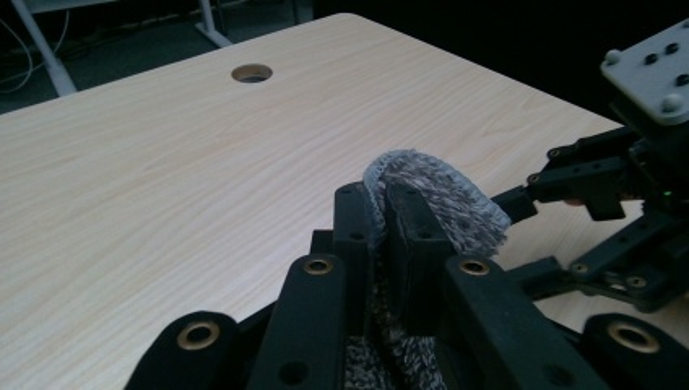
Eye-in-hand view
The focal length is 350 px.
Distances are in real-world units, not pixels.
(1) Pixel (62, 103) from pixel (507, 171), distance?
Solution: 46.2 cm
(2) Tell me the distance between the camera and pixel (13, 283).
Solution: 22.7 cm
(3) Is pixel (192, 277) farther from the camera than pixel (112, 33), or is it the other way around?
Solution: Pixel (112, 33)
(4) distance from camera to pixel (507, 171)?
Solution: 33.0 cm
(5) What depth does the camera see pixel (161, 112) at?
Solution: 36.6 cm
